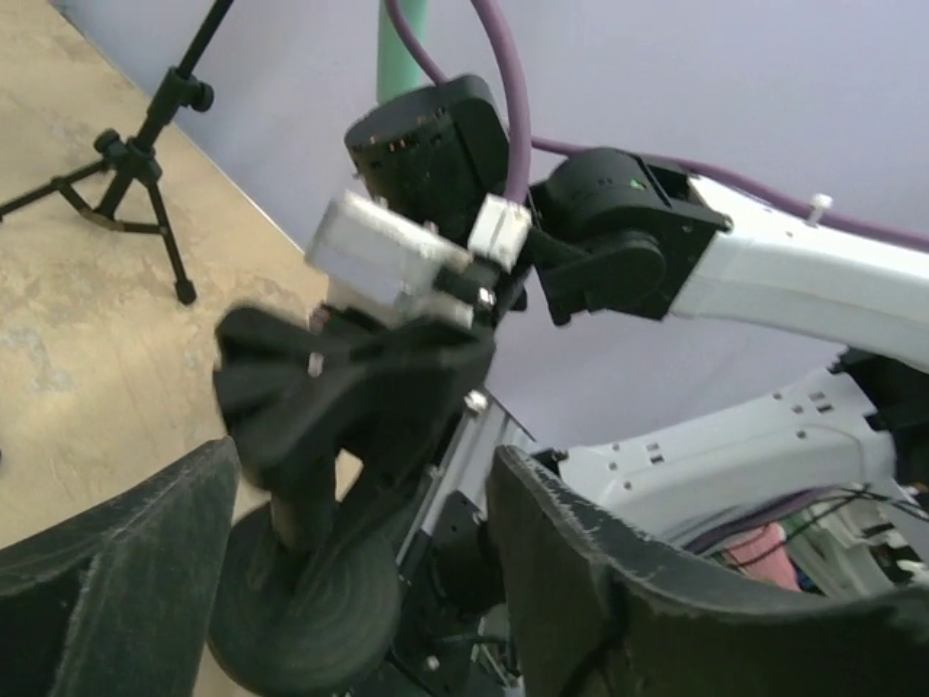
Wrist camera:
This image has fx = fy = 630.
(1) Give the depth of the black round-base holder at 298,645 relative to the camera.
Solution: 0.313 m.
(2) The black round-base holder at 298,645, relative to the gripper: left side or right side?
Solution: Left.
(3) The tripod holder at 127,153: how far in front of the fingers, along the direction the hand points?
Solution: 0.339 m.
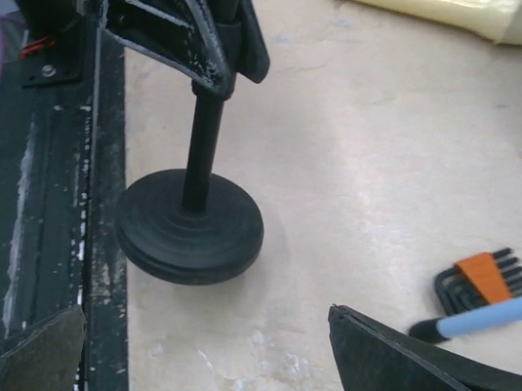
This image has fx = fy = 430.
(4) Give the depth of the tan microphone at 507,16 relative to the camera.
Solution: 0.405 m.
(5) The tan microphone, relative to the gripper: left side or right side?
Solution: Right.
(6) The black round-base holder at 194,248: how far in front of the fingers, along the direction the hand points?
Solution: 0.112 m.
